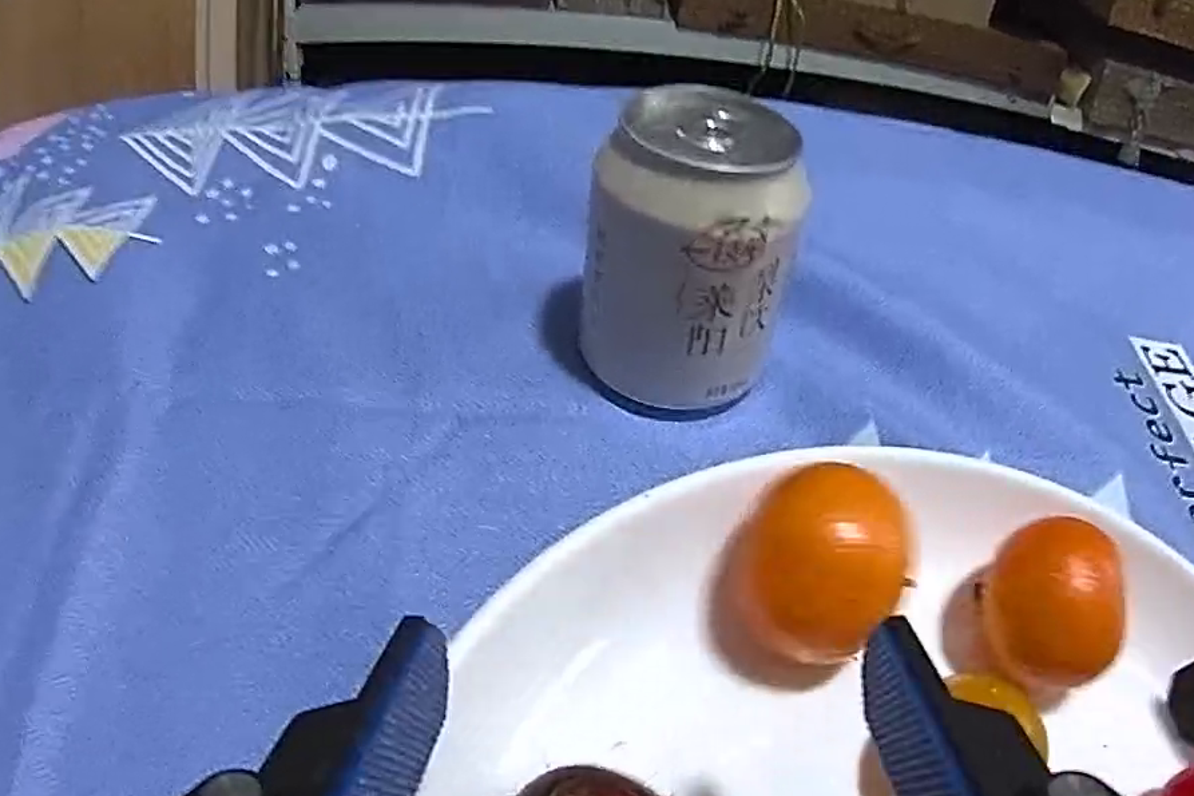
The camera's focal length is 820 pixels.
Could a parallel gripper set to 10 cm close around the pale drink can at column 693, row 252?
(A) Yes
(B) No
(A) Yes
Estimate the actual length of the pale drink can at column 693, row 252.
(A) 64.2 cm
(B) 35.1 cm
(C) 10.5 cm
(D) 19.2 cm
(C) 10.5 cm
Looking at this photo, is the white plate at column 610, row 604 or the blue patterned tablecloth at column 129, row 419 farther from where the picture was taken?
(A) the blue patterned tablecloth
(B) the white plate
(A) the blue patterned tablecloth
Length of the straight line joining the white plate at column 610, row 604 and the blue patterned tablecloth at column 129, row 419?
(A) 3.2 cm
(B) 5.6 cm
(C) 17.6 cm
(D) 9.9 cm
(C) 17.6 cm
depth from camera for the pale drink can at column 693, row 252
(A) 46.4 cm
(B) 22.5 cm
(B) 22.5 cm
